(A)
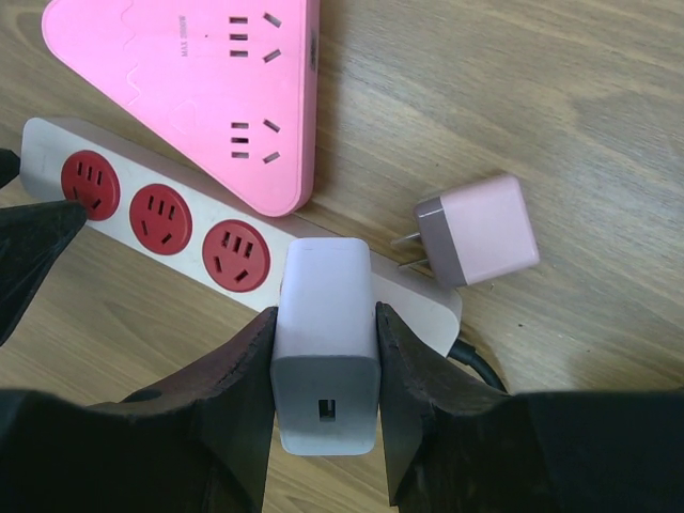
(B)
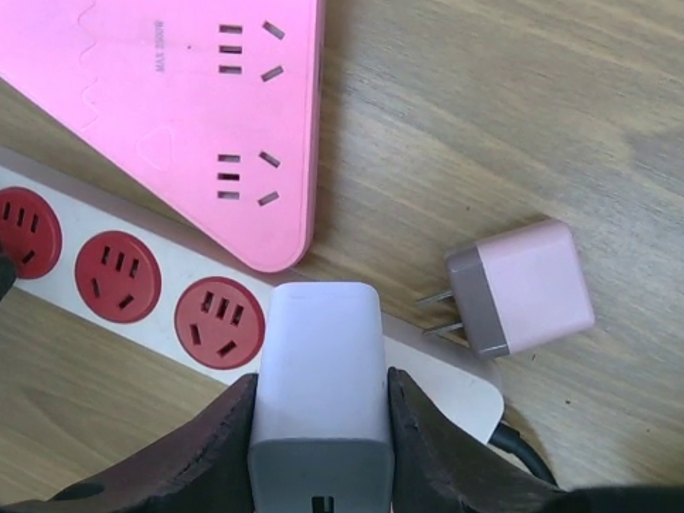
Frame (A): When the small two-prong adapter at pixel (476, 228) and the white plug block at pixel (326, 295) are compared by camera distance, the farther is the small two-prong adapter.
